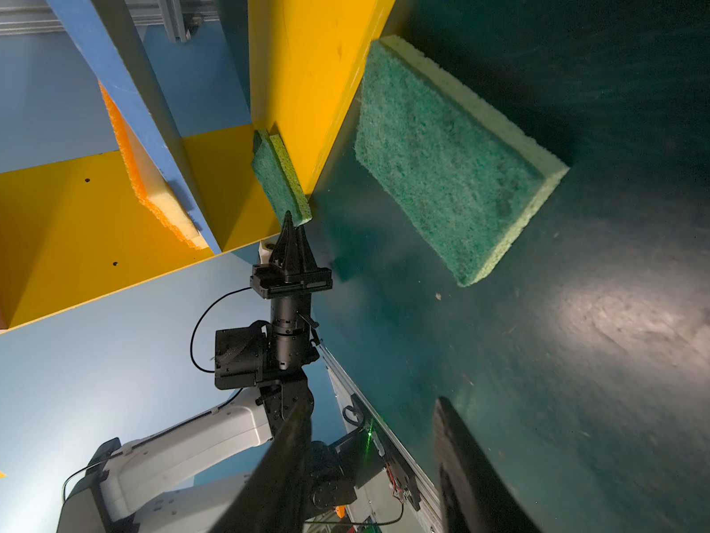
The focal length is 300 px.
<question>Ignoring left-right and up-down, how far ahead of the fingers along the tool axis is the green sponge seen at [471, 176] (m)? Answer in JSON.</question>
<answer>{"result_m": 0.064}</answer>
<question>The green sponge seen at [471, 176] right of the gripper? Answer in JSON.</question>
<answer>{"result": true}</answer>
